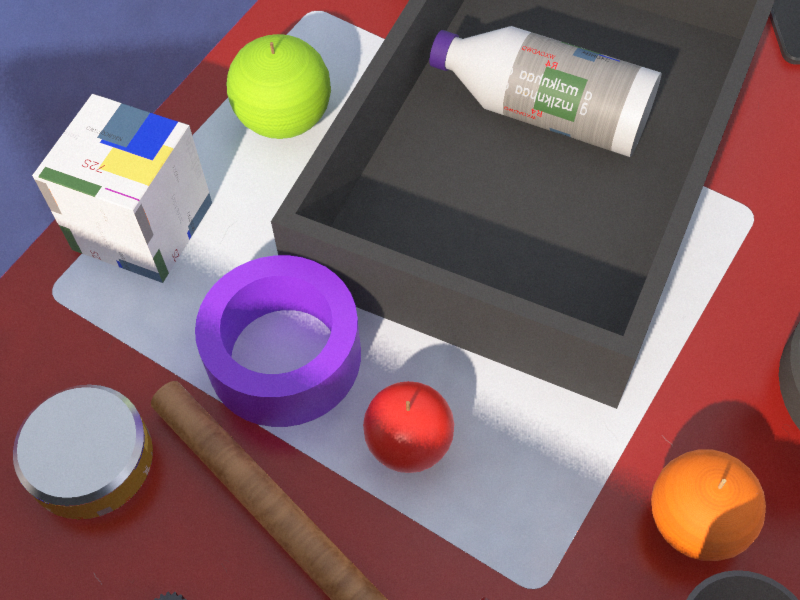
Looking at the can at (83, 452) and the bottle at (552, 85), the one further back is the bottle.
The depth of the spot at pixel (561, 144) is 83.6 centimetres.
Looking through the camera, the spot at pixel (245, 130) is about 85.3 centimetres away.
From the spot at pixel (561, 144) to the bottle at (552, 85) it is 6.1 centimetres.
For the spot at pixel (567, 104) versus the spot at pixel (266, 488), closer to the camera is the spot at pixel (266, 488).
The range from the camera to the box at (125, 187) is 70.8 centimetres.
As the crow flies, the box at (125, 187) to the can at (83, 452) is 17.8 centimetres.
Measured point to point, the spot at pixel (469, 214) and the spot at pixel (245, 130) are 20.0 centimetres apart.
